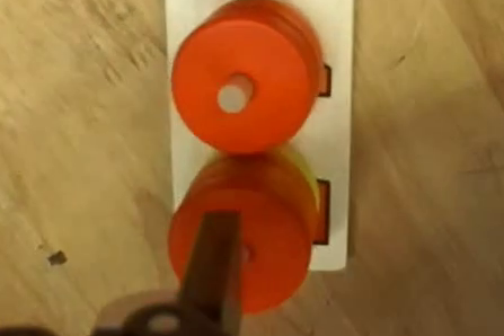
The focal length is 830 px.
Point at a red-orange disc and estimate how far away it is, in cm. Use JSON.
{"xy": [277, 249], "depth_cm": 20.6}
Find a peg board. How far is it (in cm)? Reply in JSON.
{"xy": [338, 20], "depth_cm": 22.8}
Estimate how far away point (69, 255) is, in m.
0.271
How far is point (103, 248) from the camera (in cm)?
26.9
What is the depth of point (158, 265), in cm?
27.0
